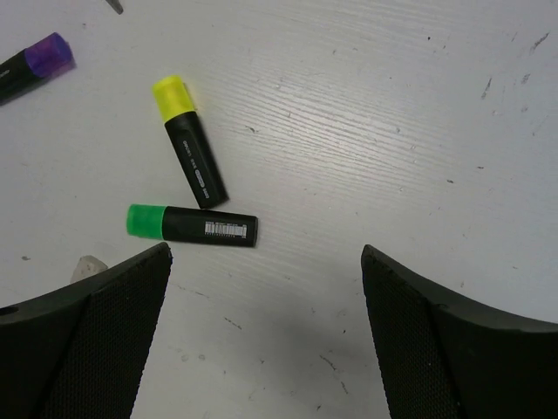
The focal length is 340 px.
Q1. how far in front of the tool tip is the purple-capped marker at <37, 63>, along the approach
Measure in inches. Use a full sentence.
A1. To be level with the purple-capped marker at <37, 63>, the gripper must still advance 7.7 in.

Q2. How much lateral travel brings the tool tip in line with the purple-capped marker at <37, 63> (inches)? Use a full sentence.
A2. Measured left/right from the fingertips, the purple-capped marker at <37, 63> sits 7.8 in to the left.

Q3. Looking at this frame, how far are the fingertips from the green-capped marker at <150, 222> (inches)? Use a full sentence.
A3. The distance from the fingertips to the green-capped marker at <150, 222> is 6.0 in.

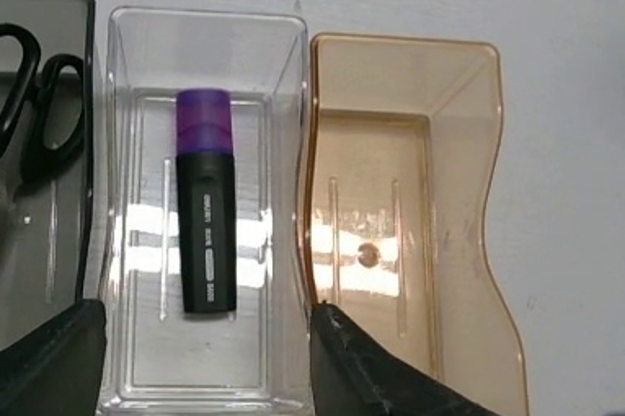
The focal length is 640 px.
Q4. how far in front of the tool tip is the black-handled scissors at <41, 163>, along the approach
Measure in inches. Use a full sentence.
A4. To be level with the black-handled scissors at <41, 163>, the gripper must still advance 5.2 in.

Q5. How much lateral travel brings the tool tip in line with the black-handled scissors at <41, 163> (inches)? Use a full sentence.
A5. Measured left/right from the fingertips, the black-handled scissors at <41, 163> sits 3.2 in to the left.

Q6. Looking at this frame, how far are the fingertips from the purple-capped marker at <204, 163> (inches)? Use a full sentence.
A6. The distance from the fingertips to the purple-capped marker at <204, 163> is 6.0 in.

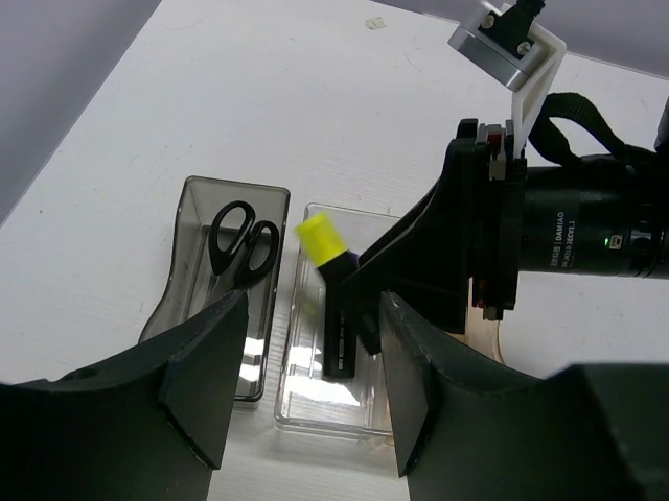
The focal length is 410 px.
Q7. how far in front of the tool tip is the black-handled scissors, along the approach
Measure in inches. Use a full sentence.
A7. To be level with the black-handled scissors, the gripper must still advance 4.5 in.

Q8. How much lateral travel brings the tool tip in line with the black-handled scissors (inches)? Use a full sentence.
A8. Measured left/right from the fingertips, the black-handled scissors sits 2.5 in to the left.

